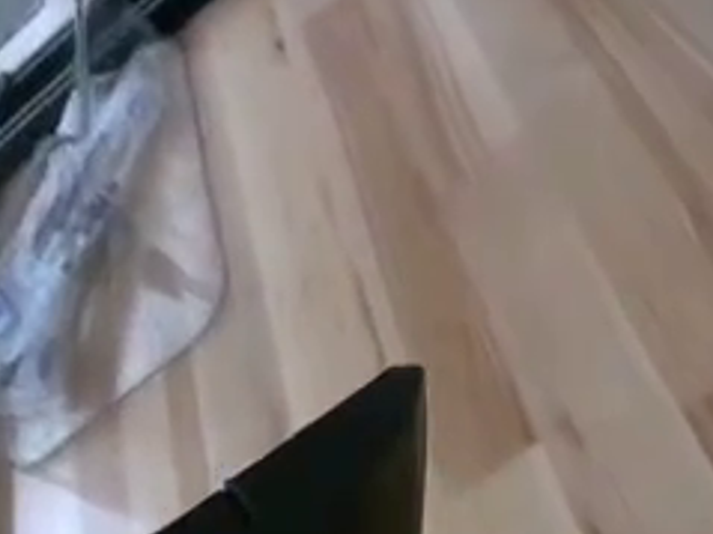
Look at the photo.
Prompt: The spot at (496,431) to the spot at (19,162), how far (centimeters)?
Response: 42.1 centimeters

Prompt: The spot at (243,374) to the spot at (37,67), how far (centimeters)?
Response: 34.0 centimeters

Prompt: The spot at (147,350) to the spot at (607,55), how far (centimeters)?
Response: 24.9 centimeters

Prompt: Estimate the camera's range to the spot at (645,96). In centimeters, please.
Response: 34.2 centimeters

